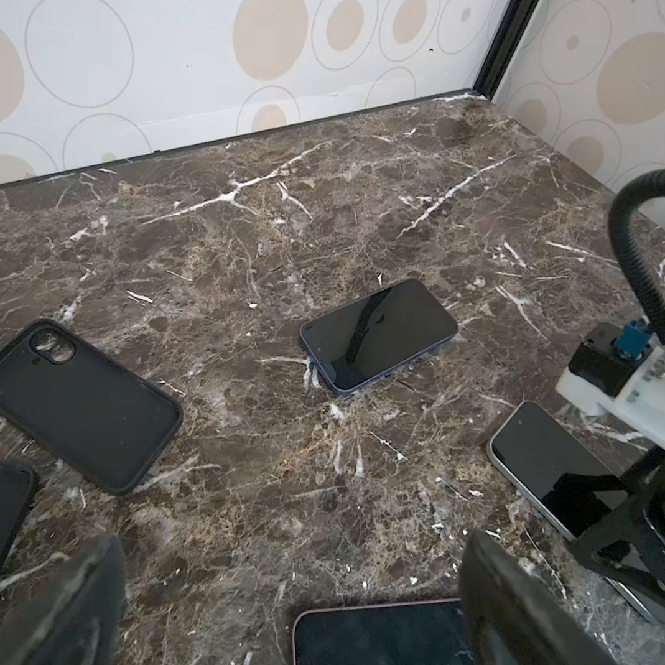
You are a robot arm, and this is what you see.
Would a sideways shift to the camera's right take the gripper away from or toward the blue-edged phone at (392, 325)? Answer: toward
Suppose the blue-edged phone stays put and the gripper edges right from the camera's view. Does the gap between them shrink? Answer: yes
